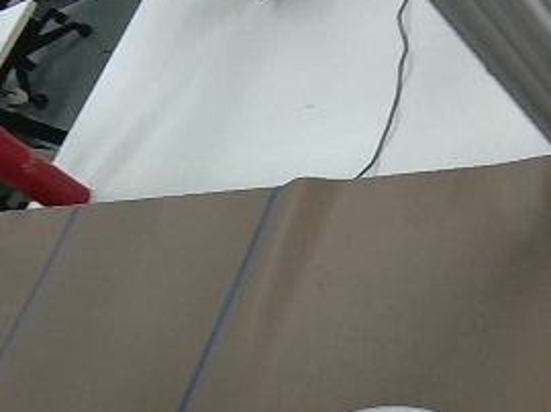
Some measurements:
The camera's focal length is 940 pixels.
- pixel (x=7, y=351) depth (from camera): 120 cm
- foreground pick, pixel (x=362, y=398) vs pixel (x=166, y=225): Pixel (x=362, y=398)
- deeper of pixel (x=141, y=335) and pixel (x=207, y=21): Pixel (x=207, y=21)
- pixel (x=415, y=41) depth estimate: 115 cm
